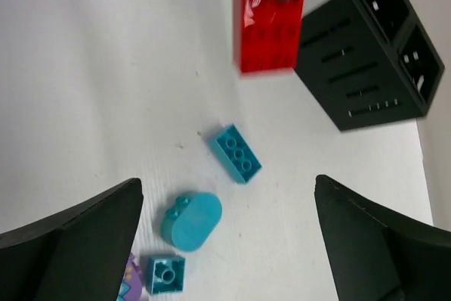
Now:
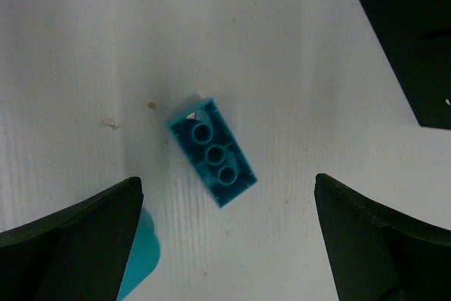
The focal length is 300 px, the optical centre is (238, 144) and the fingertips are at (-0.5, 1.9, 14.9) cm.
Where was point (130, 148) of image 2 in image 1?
[191, 158]
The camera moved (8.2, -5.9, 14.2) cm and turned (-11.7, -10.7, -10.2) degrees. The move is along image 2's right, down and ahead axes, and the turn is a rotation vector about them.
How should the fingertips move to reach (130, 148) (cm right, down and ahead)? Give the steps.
In image 1: (191, 158)
Lens distortion: small
With the camera's turn undone = (191, 158) rotated by (11.7, 10.7, 10.2) degrees = (251, 93)
Shift in x = 251 − 130 = 121 px
Pixels from centre = 251 − 238 = 13 px
Depth = (focal length × move right − pixels from centre × move ahead) / shift = (300 × 8.2 − 13 × 14.2) / 121 = (2460 − 184.6) / 121 = 2275.4 / 121 = 18.8 cm
Right of the camera = (x − centre x) × depth / focal length = (130 − 238) × 18.8 / 300 = -6.8 cm
Down from the camera = (y − centre y) × depth / focal length = (148 − 144) × 18.8 / 300 = 0.3 cm
Offset = (right, down, depth) − fingertips = (-6.8, 0.3, 18.8) − (-0.5, 1.9, 14.9) = (-6.3, -1.6, 3.9) cm
Between the fingers? no
